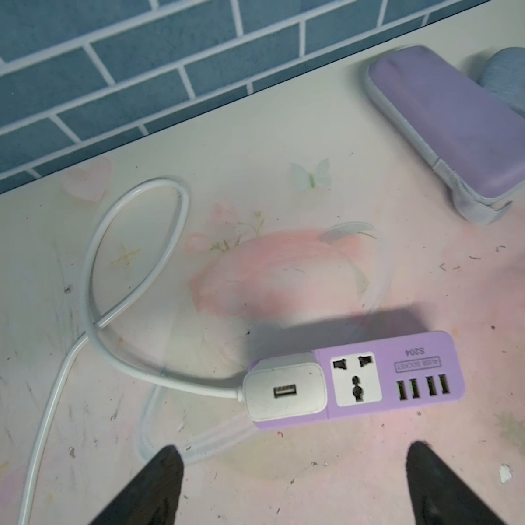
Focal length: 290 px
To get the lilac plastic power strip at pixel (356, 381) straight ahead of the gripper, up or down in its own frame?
Shift down.
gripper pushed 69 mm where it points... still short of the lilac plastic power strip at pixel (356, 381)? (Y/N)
Y
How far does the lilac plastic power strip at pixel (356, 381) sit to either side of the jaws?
Close to 47 mm to the right.
